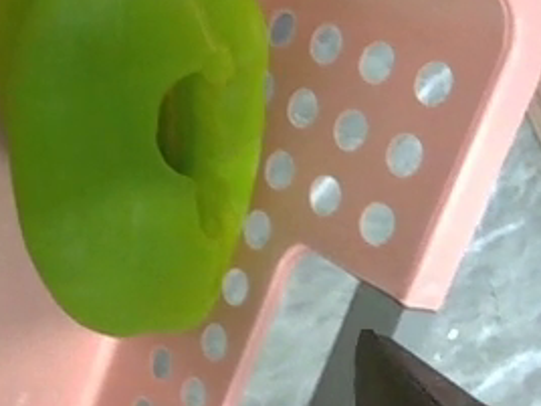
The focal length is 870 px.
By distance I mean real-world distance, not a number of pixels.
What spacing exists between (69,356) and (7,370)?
1.7 cm

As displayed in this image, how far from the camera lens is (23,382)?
0.727 feet

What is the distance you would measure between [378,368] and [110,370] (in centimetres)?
11.8

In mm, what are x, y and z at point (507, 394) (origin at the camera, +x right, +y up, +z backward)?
(98, -81, -370)

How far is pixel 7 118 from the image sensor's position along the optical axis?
0.174 meters

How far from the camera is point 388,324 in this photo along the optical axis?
17.1 cm

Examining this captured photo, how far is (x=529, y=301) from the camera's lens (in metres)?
0.352

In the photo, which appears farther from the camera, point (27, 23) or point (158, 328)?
point (158, 328)

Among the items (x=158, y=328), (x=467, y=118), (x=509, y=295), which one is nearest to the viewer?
(x=467, y=118)

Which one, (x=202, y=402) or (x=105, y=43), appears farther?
(x=202, y=402)

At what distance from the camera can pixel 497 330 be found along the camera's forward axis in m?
0.347

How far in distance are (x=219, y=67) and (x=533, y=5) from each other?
0.194ft

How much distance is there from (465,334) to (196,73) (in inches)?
7.74

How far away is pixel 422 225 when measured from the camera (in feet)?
0.548

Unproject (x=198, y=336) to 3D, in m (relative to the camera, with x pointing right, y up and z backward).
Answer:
(-0.018, -0.032, -0.209)

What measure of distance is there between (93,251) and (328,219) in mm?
49

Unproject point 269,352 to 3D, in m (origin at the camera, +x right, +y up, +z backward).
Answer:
(-0.001, -0.048, -0.277)

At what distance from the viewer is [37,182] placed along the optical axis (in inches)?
6.82

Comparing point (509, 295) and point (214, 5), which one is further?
point (509, 295)

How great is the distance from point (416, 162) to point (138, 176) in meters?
0.055

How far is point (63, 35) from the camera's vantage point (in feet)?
0.540

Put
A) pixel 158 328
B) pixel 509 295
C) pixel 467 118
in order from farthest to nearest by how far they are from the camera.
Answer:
pixel 509 295, pixel 158 328, pixel 467 118

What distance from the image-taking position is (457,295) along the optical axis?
32.3cm
